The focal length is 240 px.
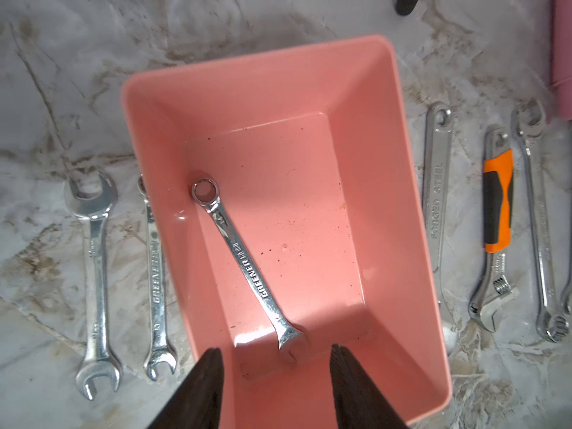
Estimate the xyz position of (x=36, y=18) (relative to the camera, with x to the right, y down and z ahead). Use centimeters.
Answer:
(-18.3, -13.4, 17.5)

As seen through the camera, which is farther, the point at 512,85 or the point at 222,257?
the point at 512,85

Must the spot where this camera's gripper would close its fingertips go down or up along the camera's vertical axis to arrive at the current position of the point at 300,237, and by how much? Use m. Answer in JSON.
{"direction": "up", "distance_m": 0.034}

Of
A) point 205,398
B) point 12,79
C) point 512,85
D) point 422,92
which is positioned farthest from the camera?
point 512,85

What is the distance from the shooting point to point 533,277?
0.289 meters

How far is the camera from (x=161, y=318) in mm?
200

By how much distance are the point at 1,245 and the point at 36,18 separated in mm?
159

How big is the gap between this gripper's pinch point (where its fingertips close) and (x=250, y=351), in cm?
13.8

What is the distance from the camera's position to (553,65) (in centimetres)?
27.6

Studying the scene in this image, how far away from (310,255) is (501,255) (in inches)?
8.44

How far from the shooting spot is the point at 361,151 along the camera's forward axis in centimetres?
18.7

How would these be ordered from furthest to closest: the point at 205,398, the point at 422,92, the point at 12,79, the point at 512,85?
the point at 512,85 → the point at 422,92 → the point at 12,79 → the point at 205,398

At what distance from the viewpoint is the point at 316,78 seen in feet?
0.531

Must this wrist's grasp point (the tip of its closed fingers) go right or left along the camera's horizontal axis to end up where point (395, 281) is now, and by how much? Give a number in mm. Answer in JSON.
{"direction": "right", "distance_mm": 87}

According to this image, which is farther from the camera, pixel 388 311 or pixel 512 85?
pixel 512 85

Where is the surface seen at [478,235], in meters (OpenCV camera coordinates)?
(0.210, 0.022, 0.270)

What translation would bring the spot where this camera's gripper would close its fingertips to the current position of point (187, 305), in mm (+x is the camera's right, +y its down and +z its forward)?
(-50, -8, 32)

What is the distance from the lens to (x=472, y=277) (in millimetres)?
270

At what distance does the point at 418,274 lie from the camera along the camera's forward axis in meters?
0.166

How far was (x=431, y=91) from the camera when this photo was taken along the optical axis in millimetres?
249

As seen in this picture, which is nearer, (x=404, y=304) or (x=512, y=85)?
(x=404, y=304)

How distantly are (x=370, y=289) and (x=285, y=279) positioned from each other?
0.260 feet

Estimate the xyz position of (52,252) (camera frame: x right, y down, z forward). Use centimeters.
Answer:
(-18.3, 2.8, 18.2)

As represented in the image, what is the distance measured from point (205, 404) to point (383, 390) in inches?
6.71

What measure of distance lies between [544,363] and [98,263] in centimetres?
49.6

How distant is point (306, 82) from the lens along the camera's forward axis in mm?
162

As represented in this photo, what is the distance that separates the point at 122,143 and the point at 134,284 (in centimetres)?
10.8
